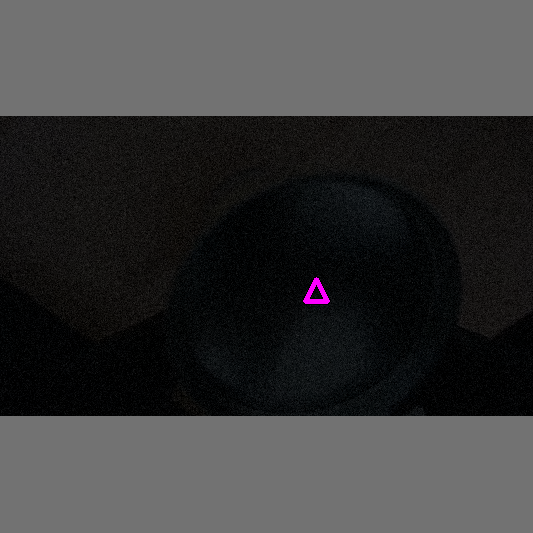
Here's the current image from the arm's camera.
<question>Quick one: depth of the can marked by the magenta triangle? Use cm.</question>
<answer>7 cm</answer>
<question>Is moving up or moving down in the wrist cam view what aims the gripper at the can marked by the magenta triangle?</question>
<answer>Up</answer>
